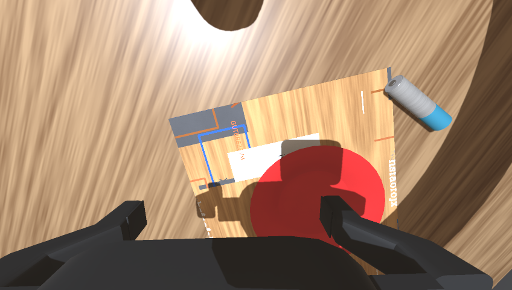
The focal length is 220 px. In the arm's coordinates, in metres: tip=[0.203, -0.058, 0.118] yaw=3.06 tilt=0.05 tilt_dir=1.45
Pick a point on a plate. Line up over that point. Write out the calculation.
Plate: at (302, 188)
Spot straight below the gripper: (241, 144)
Gap right in the picture ≈ 0.063 m
Gap up in the picture ≈ -0.048 m
Picture right, in the arm's axes = (cos(yaw), sin(yaw)) = (cos(3.06), sin(3.06)) = (-0.997, 0.082)
Picture up, in the arm's axes = (-sin(yaw), cos(yaw)) = (-0.082, -0.997)
Move = gap right × picture right + gap up × picture up = 0.063 × (-0.997, 0.082) + (-0.048) × (-0.082, -0.997) = (-0.059, 0.053) m
Target = tip + move = (0.203, -0.058) + (-0.059, 0.053) = (0.144, -0.005) m
Length of the move = √((-0.059)² + 0.053²) = 0.079 m
Lined up to begin with (within 0.02 m)? 0.079 ≥ 0.02, so no
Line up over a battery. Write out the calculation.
Battery: at (418, 103)
Spot straight below the gripper: (241, 144)
Gap right in the picture ≈ 0.159 m
Gap up in the picture ≈ 0.041 m
Picture right, in the arm's axes = (cos(yaw), sin(yaw)) = (cos(3.06), sin(3.06)) = (-0.997, 0.082)
Picture up, in the arm's axes = (-sin(yaw), cos(yaw)) = (-0.082, -0.997)
Move = gap right × picture right + gap up × picture up = 0.159 × (-0.997, 0.082) + 0.041 × (-0.082, -0.997) = (-0.162, -0.028) m
Target = tip + move = (0.203, -0.058) + (-0.162, -0.028) = (0.041, -0.086) m
Length of the move = √((-0.162)² + (-0.028)²) = 0.164 m
Lined up to begin with (within 0.02 m)? 0.164 ≥ 0.02, so no
